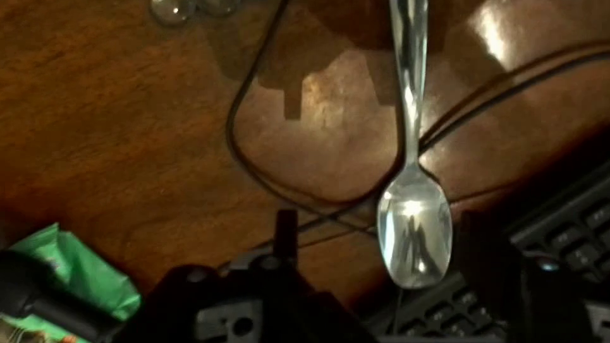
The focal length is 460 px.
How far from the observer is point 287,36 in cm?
21.1

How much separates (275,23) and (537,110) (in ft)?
0.43

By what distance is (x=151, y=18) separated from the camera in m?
0.21

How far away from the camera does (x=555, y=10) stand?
0.674 feet

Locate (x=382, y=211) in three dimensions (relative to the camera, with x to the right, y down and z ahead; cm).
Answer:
(4.0, 2.1, 24.2)

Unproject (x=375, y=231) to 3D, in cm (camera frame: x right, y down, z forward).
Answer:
(3.9, 3.3, 25.7)

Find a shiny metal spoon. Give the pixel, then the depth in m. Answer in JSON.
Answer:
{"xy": [414, 230], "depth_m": 0.239}

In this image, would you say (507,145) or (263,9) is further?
(507,145)

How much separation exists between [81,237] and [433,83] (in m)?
0.21

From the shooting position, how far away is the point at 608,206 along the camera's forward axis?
225 mm

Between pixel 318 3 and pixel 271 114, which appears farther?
pixel 271 114

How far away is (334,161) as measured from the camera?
0.24 meters

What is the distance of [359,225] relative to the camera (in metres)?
0.26

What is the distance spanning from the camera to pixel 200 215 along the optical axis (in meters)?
0.26

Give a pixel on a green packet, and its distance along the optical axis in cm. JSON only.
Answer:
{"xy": [73, 269], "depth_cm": 25.6}

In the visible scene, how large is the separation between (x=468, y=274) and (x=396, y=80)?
9.9 cm

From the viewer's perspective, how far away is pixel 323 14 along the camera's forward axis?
20.6cm

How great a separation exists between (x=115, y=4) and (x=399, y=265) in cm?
18.5

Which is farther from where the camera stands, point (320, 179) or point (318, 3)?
point (320, 179)
